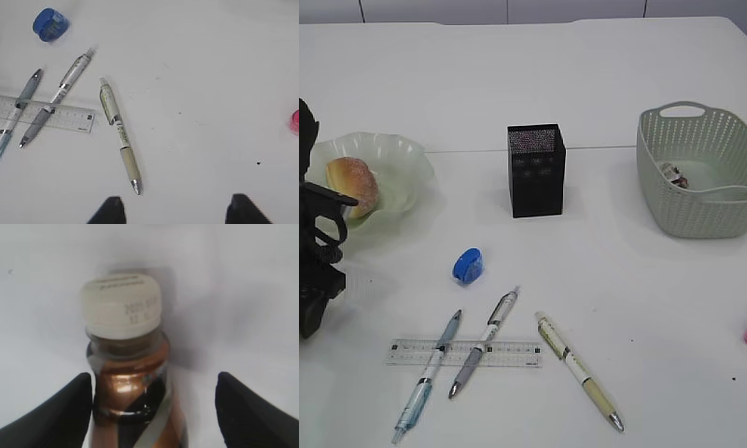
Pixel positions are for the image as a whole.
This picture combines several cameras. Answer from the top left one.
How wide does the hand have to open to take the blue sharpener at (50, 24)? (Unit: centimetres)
It measures about 3.9 cm.
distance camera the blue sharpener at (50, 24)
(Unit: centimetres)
Around 49.0 cm.
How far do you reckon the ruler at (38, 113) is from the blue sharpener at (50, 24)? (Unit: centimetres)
Looks like 11.0 cm.
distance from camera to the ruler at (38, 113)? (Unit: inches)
19.1 in from the camera.
